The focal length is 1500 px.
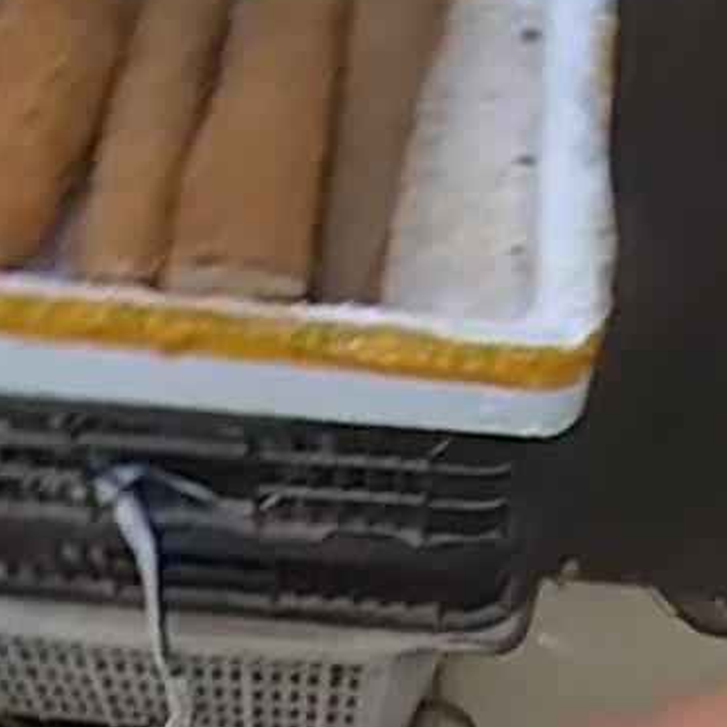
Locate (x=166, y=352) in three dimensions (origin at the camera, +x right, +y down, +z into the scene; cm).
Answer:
(-8.7, -0.5, 65.7)

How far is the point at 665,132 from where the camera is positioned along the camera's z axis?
180.8 centimetres

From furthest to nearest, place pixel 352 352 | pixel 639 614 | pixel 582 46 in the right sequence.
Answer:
pixel 639 614
pixel 582 46
pixel 352 352

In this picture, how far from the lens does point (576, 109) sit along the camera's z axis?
2.379 ft

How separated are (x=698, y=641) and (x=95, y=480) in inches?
34.55

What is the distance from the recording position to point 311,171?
0.70m

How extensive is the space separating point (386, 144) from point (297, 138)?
5.1 cm

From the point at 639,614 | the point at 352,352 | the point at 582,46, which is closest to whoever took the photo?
the point at 352,352

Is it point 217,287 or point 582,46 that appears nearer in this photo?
point 217,287

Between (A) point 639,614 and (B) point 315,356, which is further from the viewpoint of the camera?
(A) point 639,614

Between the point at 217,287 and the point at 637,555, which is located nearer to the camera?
the point at 217,287

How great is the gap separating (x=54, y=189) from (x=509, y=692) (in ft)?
2.36

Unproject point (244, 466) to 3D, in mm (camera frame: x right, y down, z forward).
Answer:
(-61, 53, 768)

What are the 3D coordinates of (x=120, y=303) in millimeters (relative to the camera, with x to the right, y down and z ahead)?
(-106, -26, 650)

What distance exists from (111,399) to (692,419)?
1.01 meters

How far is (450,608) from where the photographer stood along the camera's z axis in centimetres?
88.1

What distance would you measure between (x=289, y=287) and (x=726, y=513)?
0.99 metres

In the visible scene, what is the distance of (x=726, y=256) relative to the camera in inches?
68.15

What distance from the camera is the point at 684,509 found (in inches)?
60.95

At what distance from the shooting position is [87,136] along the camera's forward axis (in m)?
0.71

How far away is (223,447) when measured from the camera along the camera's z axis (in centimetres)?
75.2

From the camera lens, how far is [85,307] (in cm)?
64.4

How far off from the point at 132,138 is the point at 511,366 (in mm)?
219
